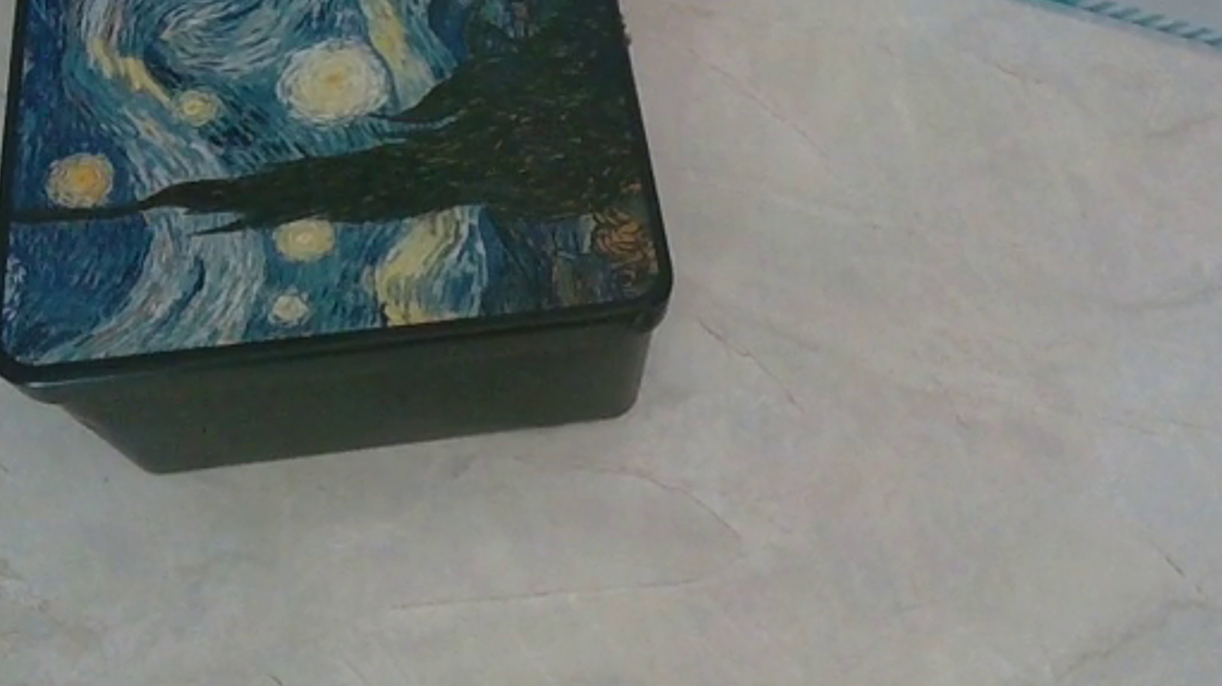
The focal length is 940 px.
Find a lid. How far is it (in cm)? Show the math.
Pixel: (326, 96)
Opposite edges: (13, 99), (624, 29)
Size in pixels = sqrt((624 - 13)^2 + (99 - 29)^2) = 615 px
Physical size ≈ 17.7 cm
Distance from the camera = focal length * physical size / size in pixels = 940 * 17.7 / 615 = 27.1 cm
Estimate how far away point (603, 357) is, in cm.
28.3
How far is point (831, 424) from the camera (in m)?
0.35
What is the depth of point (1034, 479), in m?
0.35
